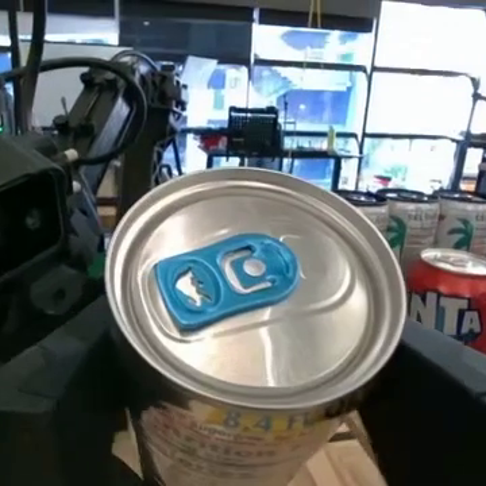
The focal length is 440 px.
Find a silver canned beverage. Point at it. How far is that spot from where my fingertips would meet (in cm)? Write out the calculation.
Where the fingertips would meet: at (245, 312), depth ≈ 10.9 cm
Silver canned beverage: at (257, 290), depth ≈ 8.5 cm
Forward = object depth − fingertip depth = 8.5 − 10.9 = -2.4 cm
Right of the fingertips ≈ 0.0 cm
Down from the fingertips ≈ -0.8 cm
Straight-line distance = √(forward² + right² + down²) = √((-2.4)² + 0.0² + (-0.8)²) = 2.5 cm
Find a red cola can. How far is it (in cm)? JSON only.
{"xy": [452, 282], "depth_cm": 30.6}
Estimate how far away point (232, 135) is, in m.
3.898
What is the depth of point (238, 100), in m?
4.174
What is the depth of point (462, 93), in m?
4.272
